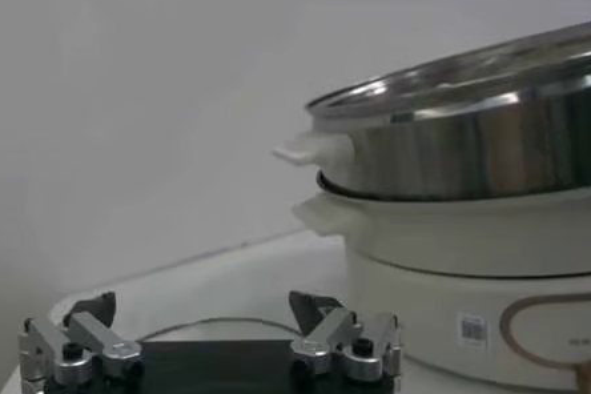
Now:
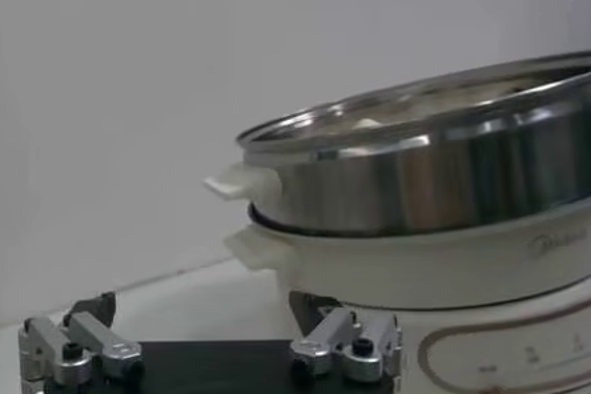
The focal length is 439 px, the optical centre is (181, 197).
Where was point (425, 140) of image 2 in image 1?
[513, 98]
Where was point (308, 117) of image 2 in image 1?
[381, 85]
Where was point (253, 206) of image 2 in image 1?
[322, 174]
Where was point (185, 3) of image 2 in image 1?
out of view
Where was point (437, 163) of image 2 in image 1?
[526, 121]
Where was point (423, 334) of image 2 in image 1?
[506, 304]
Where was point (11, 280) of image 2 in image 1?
[84, 249]
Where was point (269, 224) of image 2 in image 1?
[339, 191]
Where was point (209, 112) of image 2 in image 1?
[275, 85]
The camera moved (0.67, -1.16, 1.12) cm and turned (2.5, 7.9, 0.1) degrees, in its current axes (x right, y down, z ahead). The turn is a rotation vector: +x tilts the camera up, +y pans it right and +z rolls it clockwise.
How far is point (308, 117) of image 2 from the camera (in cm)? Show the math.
Same point in image 1: (381, 85)
Lens distortion: small
Without the rotation = (381, 85) rotated by (-2.5, -7.9, -0.1) degrees = (310, 110)
Disparity in y = 110 - 117 = -7 px, too small to triangulate
Depth ≈ 50.6 cm
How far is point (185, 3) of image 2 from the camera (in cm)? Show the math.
Same point in image 1: out of view, so can't triangulate
Depth ≈ 64.9 cm
